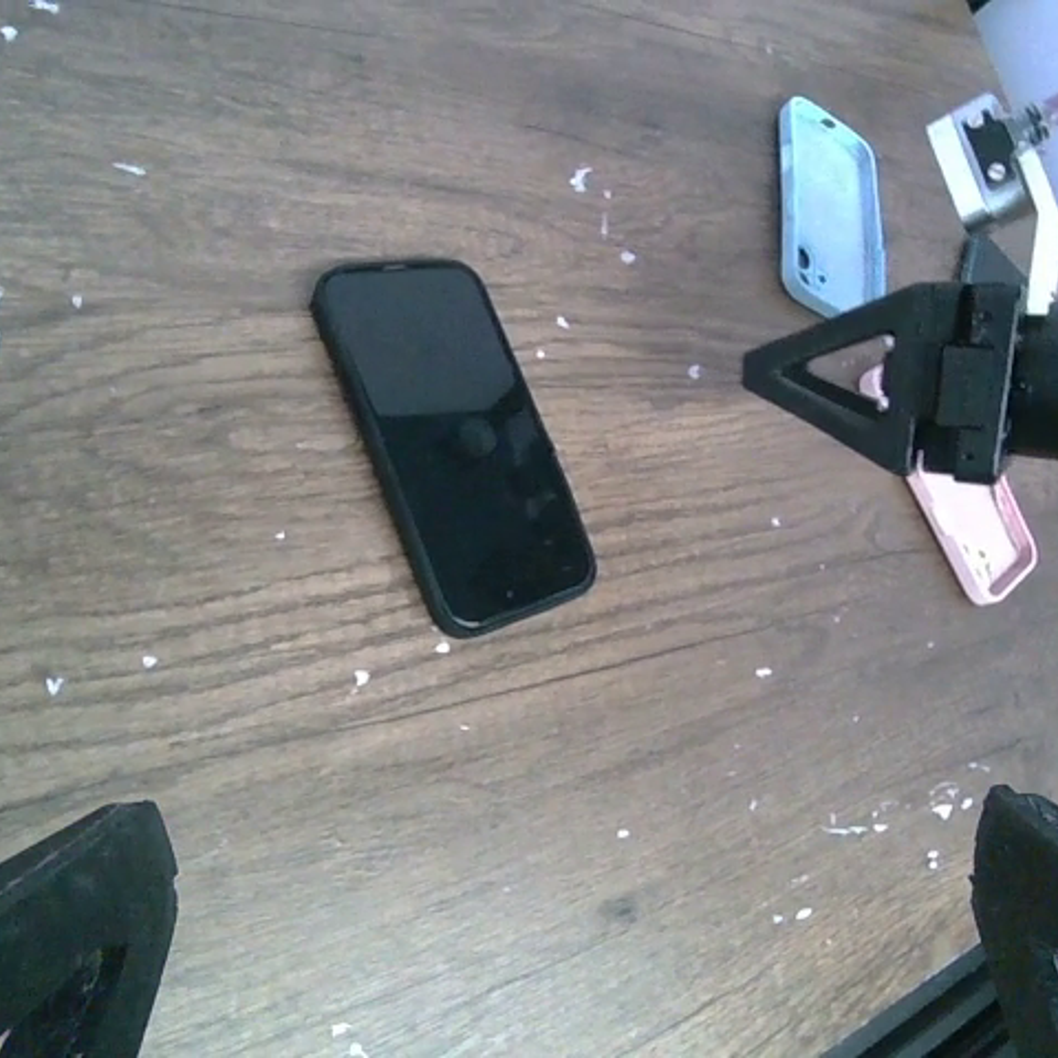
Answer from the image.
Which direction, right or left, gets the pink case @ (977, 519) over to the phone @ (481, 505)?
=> Left
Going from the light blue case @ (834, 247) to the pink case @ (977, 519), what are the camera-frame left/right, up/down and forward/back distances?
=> Right 8.7 cm / down 16.5 cm / back 0.0 cm
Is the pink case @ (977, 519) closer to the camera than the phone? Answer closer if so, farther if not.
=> Farther
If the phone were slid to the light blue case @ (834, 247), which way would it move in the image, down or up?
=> Up
